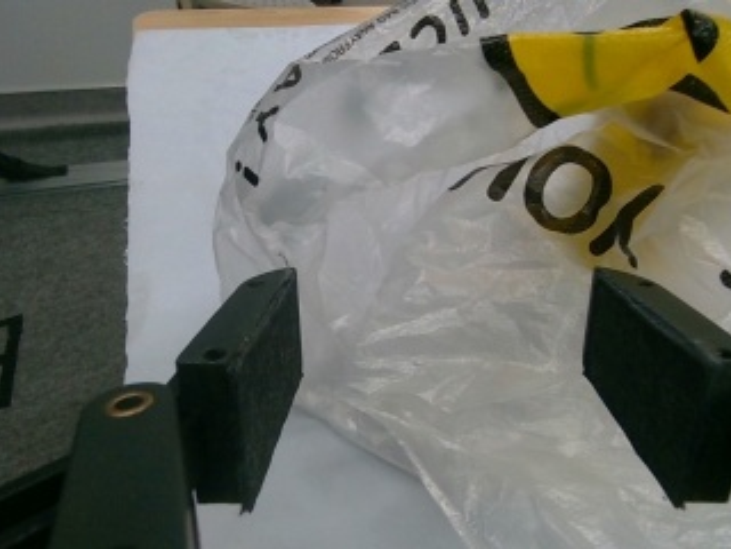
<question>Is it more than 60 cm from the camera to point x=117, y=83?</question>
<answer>yep</answer>
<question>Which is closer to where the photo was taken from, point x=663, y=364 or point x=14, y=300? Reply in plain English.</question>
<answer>The nearer one is point x=663, y=364.</answer>
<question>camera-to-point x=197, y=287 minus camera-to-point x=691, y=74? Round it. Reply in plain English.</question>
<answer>12 cm more distance.</answer>
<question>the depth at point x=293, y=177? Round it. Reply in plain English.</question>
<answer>Estimated at 14 cm.</answer>
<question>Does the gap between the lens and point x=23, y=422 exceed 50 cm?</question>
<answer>yep</answer>
